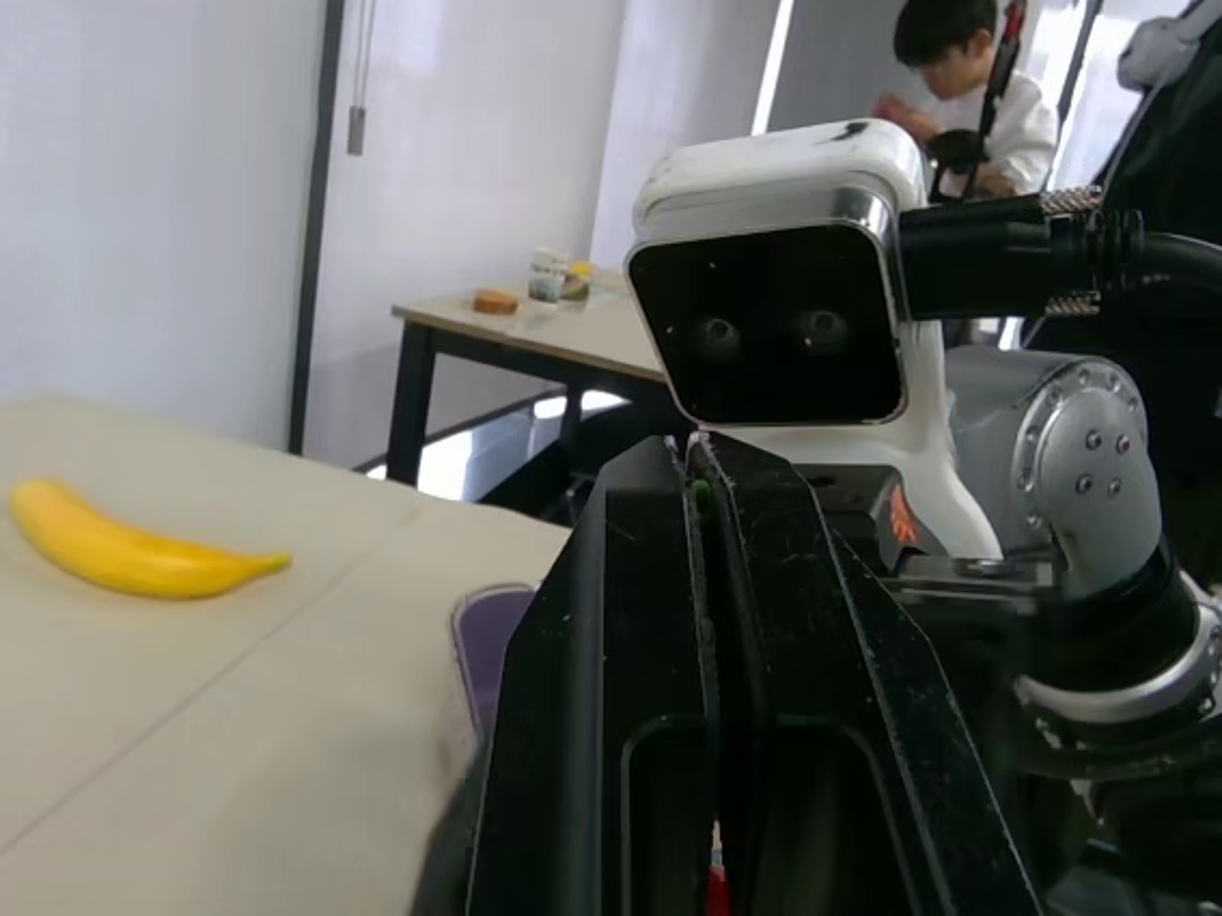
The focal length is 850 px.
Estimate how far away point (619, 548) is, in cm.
6.9
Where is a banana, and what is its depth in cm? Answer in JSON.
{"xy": [102, 550], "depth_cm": 48.4}
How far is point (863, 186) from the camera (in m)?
0.130
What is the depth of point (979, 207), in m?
0.129
